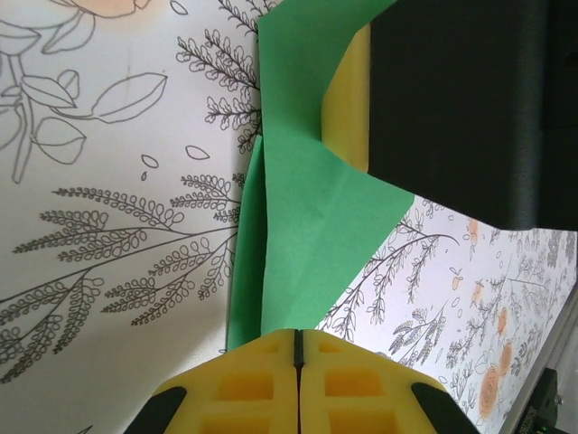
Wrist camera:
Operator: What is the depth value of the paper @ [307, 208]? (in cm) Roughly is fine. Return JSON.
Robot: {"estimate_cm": 12}
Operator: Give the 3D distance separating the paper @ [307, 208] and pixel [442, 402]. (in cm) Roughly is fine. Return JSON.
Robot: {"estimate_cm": 7}
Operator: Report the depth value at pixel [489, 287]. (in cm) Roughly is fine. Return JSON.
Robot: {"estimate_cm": 26}
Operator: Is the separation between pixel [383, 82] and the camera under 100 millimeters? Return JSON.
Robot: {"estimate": true}
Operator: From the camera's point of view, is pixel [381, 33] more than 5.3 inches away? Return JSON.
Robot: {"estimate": false}
